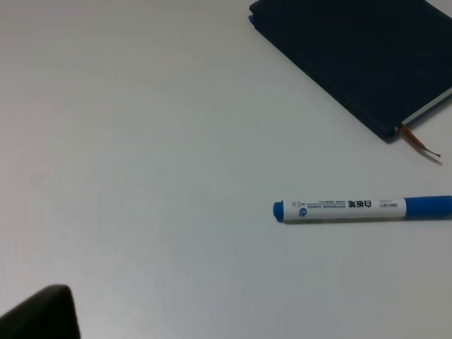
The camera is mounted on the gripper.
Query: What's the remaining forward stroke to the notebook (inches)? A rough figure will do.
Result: around 15 in
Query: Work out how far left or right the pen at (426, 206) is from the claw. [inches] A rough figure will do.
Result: 5 in to the right
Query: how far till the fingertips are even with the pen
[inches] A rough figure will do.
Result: around 10 in
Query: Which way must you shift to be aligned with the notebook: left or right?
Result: right
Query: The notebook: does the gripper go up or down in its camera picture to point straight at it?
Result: up
